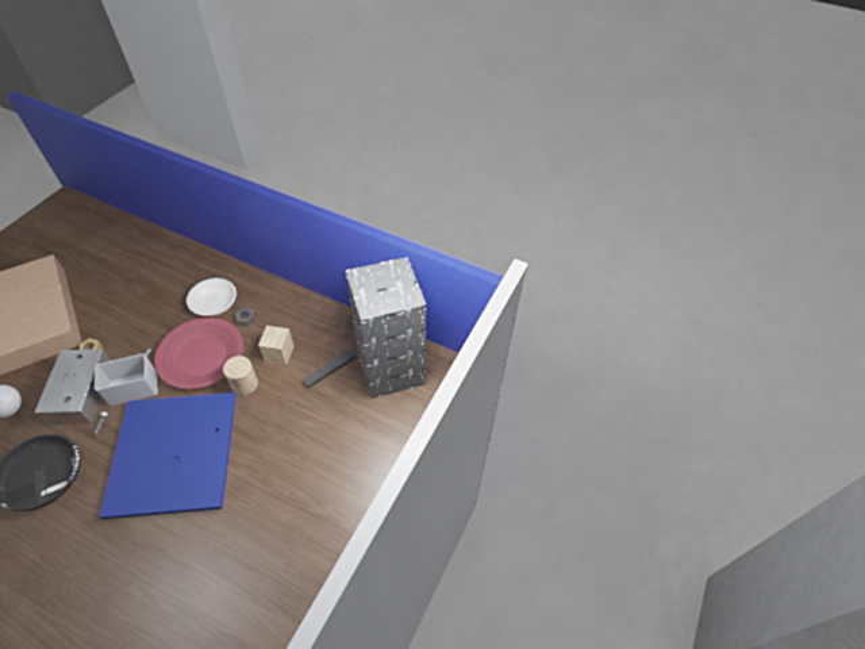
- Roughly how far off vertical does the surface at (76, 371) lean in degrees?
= 88
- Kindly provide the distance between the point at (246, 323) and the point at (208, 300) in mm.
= 110
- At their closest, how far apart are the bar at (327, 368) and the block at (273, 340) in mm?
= 53
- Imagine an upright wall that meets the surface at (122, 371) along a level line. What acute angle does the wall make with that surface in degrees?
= 2
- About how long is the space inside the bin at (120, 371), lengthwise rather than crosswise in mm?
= 79
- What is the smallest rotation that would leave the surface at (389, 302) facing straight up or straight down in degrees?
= 0
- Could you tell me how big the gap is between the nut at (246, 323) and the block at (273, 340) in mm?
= 66
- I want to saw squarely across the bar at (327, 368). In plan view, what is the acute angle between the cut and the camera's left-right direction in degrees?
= 49
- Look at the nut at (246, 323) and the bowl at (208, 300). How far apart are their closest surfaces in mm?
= 19
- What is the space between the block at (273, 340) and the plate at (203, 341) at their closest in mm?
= 41
